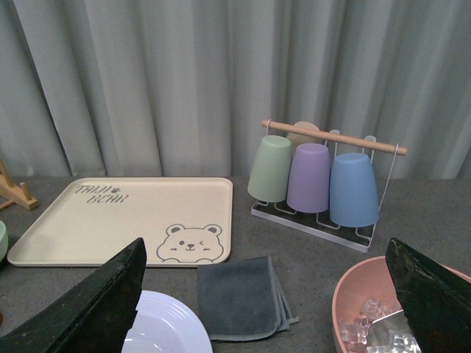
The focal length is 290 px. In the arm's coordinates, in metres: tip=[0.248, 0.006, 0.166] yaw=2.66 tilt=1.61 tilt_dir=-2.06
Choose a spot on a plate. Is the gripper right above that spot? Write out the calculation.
Plate: at (167, 327)
Where the gripper would land: below the image
Error right in the image ≈ -0.102 m
Error up in the image ≈ 0.159 m
Image right, in the arm's axes = (cos(yaw), sin(yaw)) = (cos(2.66), sin(2.66)) = (-0.886, 0.463)
Image up, in the arm's axes = (-sin(yaw), cos(yaw)) = (-0.463, -0.886)
Move = error right × image right + error up × image up = -0.102 × (-0.886, 0.463) + 0.159 × (-0.463, -0.886) = (0.017, -0.188) m
Target = tip + move = (0.248, 0.006) + (0.017, -0.188) = (0.265, -0.182) m
Distance to move = √(0.017² + (-0.188)²) = 0.189 m
Lined up (within 0.02 m)? 0.189 ≥ 0.02, so no
